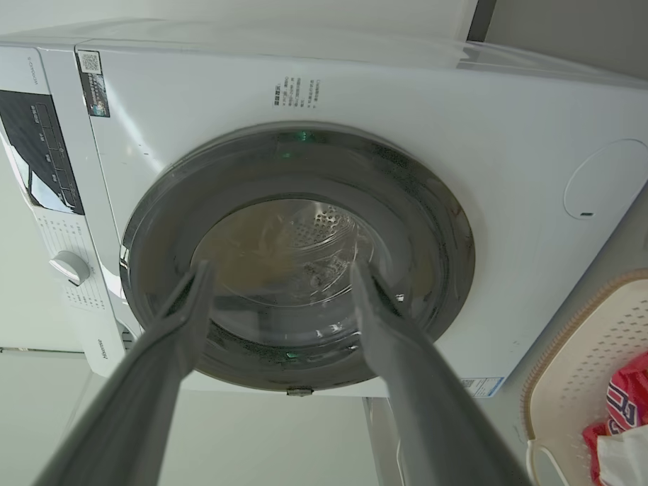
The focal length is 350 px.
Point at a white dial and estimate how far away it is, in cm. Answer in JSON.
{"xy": [67, 263], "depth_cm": 51.1}
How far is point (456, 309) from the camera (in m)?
0.512
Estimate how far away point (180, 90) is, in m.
0.368
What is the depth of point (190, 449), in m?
1.323
